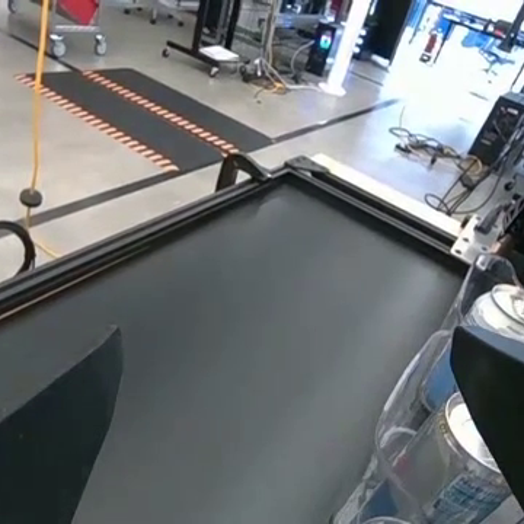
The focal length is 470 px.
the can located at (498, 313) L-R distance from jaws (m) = 0.194 to the right
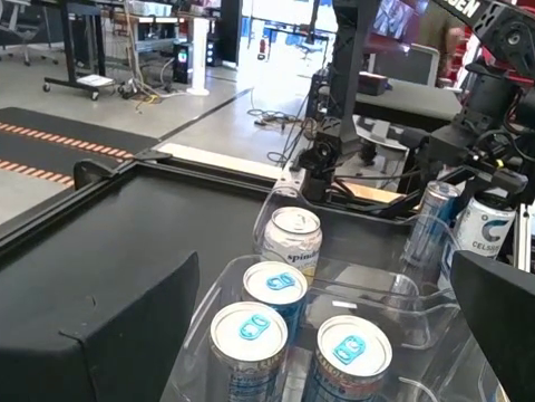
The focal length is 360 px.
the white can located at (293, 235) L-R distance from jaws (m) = 0.016 to the left
